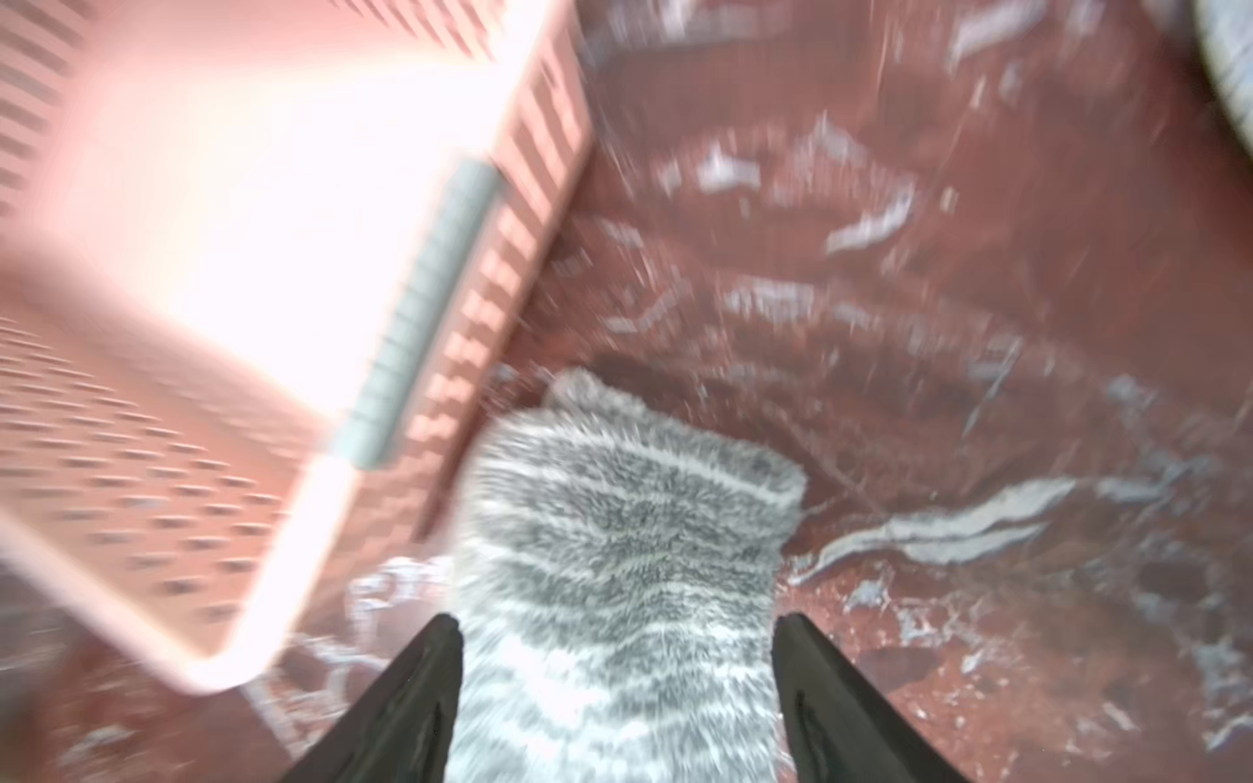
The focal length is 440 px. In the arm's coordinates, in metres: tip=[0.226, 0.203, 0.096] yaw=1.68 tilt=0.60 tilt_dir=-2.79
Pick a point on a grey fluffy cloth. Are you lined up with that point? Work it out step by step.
Grey fluffy cloth: at (663, 624)
Going straight down, the gripper lands at: (645, 563)
Error right in the picture ≈ 0.006 m
Error up in the picture ≈ -0.019 m
Picture right, in the arm's axes = (cos(yaw), sin(yaw)) = (cos(1.68), sin(1.68)) = (-0.109, 0.994)
Picture up, in the arm's axes = (-sin(yaw), cos(yaw)) = (-0.994, -0.109)
Move = error right · picture right + error up · picture up = 0.006 · (-0.109, 0.994) + (-0.019) · (-0.994, -0.109) = (0.018, 0.008) m
New position = tip + move = (0.226, 0.203) + (0.018, 0.008) = (0.244, 0.211) m
Distance to move = √(0.018² + 0.008²) = 0.01970 m
Lined up (within 0.02 m)? 0.01970 < 0.02, so yes
